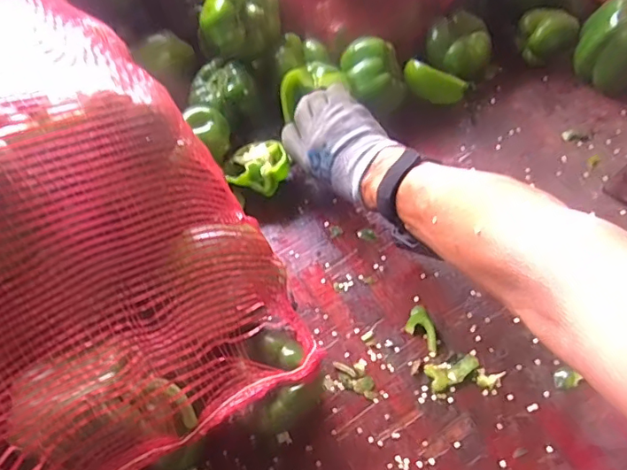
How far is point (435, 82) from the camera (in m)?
0.574
